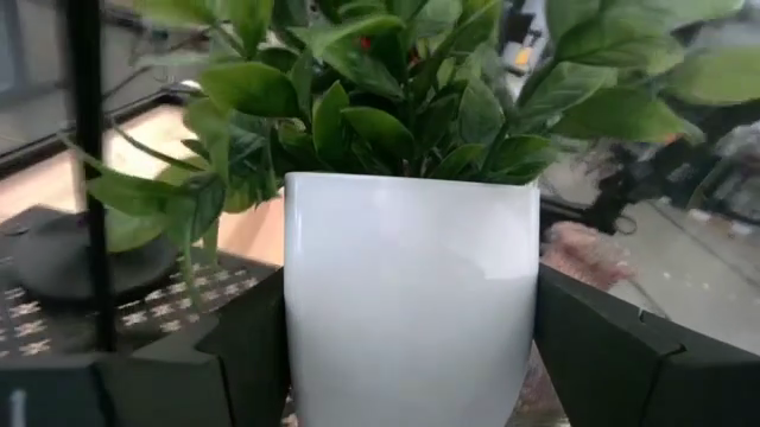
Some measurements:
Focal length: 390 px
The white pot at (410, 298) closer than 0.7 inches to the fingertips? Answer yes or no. no
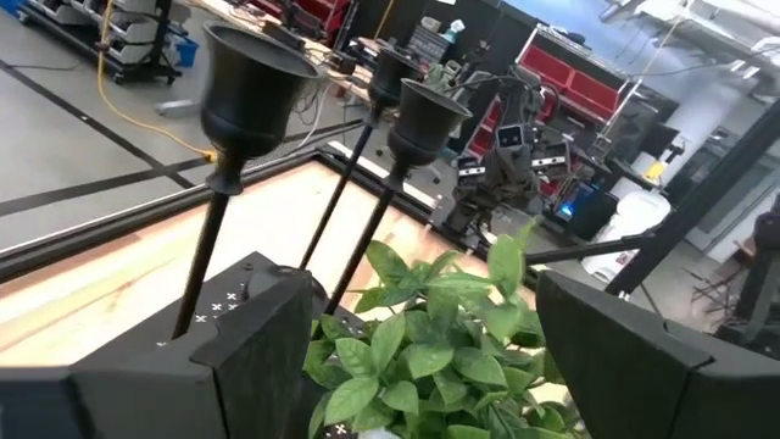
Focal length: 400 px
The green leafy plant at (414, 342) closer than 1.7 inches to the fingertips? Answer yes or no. no
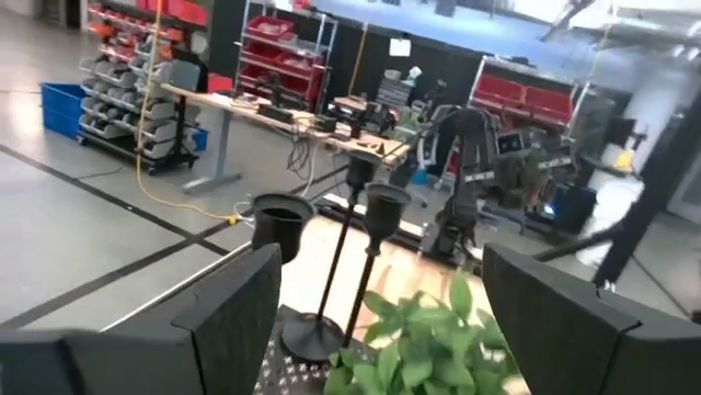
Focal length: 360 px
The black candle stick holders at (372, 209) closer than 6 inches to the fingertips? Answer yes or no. yes
